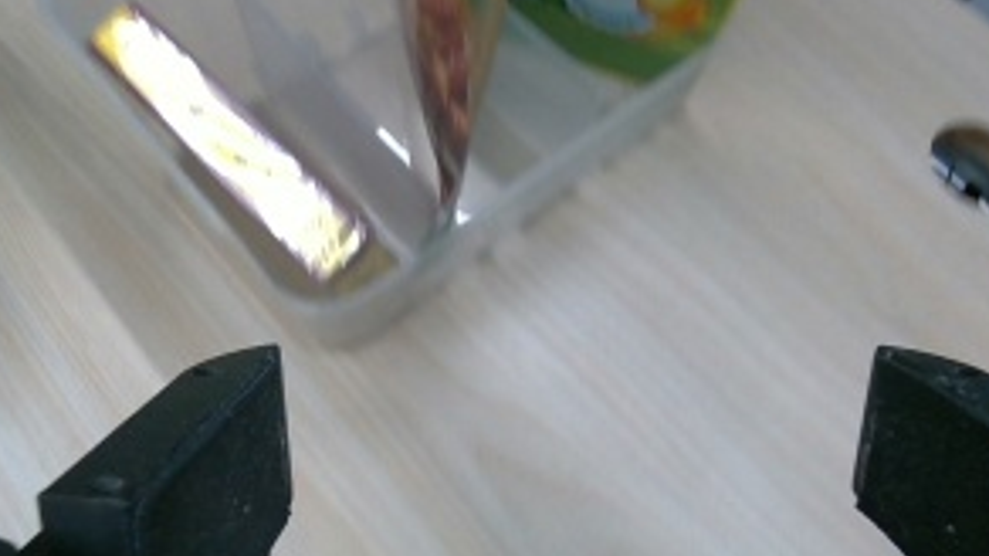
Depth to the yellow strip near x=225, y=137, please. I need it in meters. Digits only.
0.239
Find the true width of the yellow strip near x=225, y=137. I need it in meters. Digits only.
0.021
